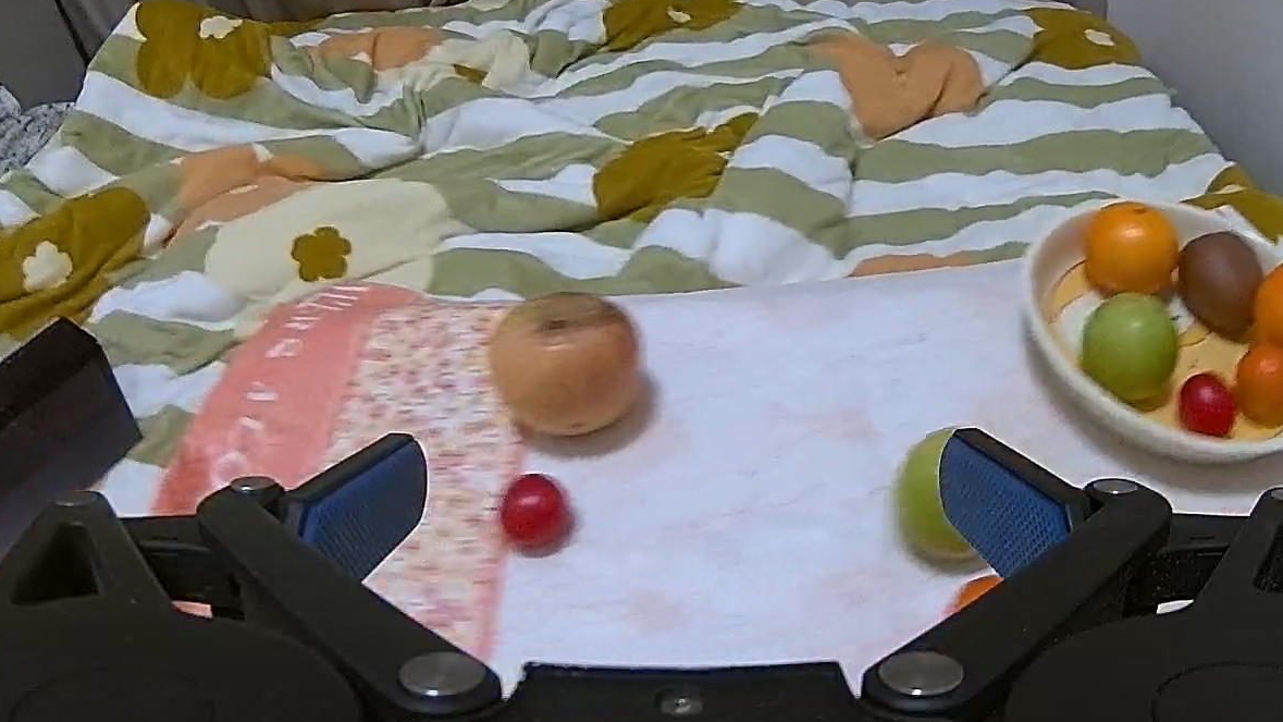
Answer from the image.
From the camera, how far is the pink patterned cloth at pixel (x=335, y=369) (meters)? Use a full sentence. The camera sees the pink patterned cloth at pixel (x=335, y=369) at a depth of 0.428 meters.
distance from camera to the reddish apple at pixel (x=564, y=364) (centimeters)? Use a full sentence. The distance from the camera to the reddish apple at pixel (x=564, y=364) is 35.2 centimeters.
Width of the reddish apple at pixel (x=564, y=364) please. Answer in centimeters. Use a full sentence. The span of the reddish apple at pixel (x=564, y=364) from edge to edge is 7.0 centimeters.
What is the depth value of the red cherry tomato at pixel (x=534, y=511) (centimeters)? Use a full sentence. From where the picture was taken, the red cherry tomato at pixel (x=534, y=511) is about 32.9 centimeters away.
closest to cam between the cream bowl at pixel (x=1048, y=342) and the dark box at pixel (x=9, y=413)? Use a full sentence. When the cream bowl at pixel (x=1048, y=342) and the dark box at pixel (x=9, y=413) are compared by distance to the camera, the closer is the cream bowl.
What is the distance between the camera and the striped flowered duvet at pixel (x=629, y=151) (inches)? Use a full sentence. Along the camera's viewing axis, the striped flowered duvet at pixel (x=629, y=151) is 35.4 inches out.
